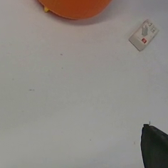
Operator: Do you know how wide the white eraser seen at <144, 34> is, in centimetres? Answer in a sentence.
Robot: A grasp on the white eraser seen at <144, 34> requires a jaw opening of about 3.0 centimetres.
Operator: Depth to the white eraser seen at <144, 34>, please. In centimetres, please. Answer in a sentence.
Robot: In camera coordinates, the white eraser seen at <144, 34> has a depth of 48.4 centimetres.
